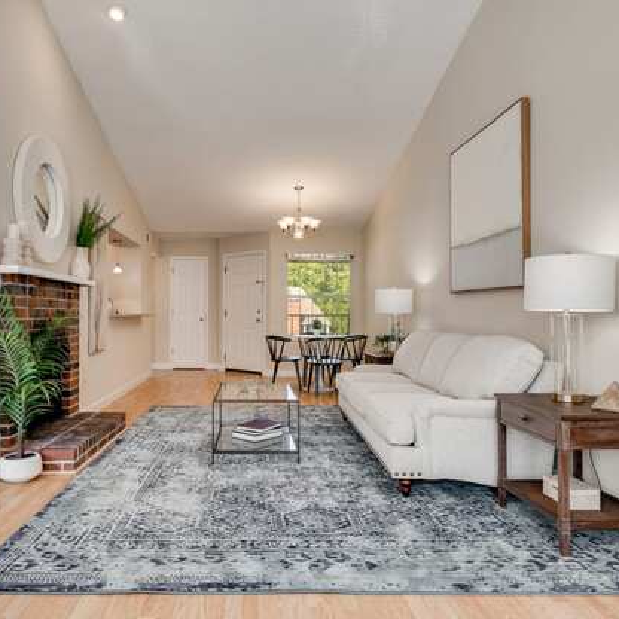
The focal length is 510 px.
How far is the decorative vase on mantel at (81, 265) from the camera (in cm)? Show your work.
Opposite edges: (82, 247), (80, 278)
Physical size ≈ 28.6 cm
Size in the image = √((82 − 80)² + (278 − 247)²) = 31 px
Distance from the camera = focal length × physical size / size in the image = 510 × 28.6 / 31 = 470.5 cm
